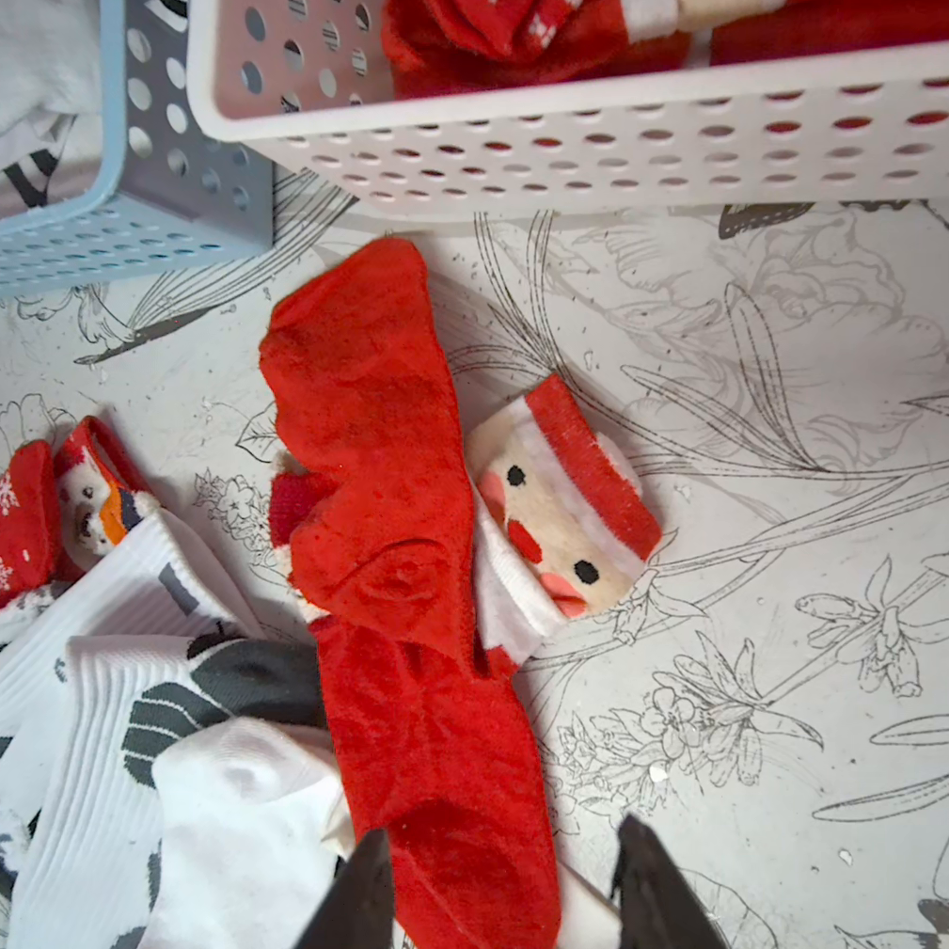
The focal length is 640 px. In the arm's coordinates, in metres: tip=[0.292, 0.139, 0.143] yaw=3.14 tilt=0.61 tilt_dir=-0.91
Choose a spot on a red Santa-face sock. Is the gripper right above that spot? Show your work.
Red Santa-face sock: pixel (429, 721)
Going straight down, the gripper lands at: (662, 664)
Offset right in the image: about -0.086 m
Offset up in the image: about -0.026 m
Image right, in the arm's axes = (cos(yaw), sin(yaw)) = (cos(3.14), sin(3.14)) = (-1.000, 0.002)
Image up, in the arm's axes = (-sin(yaw), cos(yaw)) = (-0.002, -1.000)
Move = offset right * image right + offset up * image up = -0.086 * (-1.000, 0.002) + (-0.026) * (-0.002, -1.000) = (0.086, 0.026) m
Goal = tip + move = (0.292, 0.139) + (0.086, 0.026) = (0.378, 0.165) m
Length of the move = sqrt(0.086^2 + 0.026^2) = 0.090 m
Lined up (within 0.02 m)? 0.090 >= 0.02, so no
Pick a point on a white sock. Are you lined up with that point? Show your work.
White sock: pixel (153, 690)
Going straight down, the gripper lands at: (662, 664)
Offset right in the image: about -0.207 m
Offset up in the image: about -0.023 m
Image right, in the arm's axes = (cos(yaw), sin(yaw)) = (cos(3.14), sin(3.14)) = (-1.000, 0.002)
Image up, in the arm's axes = (-sin(yaw), cos(yaw)) = (-0.002, -1.000)
Move = offset right * image right + offset up * image up = -0.207 * (-1.000, 0.002) + (-0.023) * (-0.002, -1.000) = (0.207, 0.023) m
Goal = tip + move = (0.292, 0.139) + (0.207, 0.023) = (0.499, 0.162) m
Length of the move = sqrt(0.207^2 + 0.023^2) = 0.208 m
Lined up (within 0.02 m)? 0.208 >= 0.02, so no
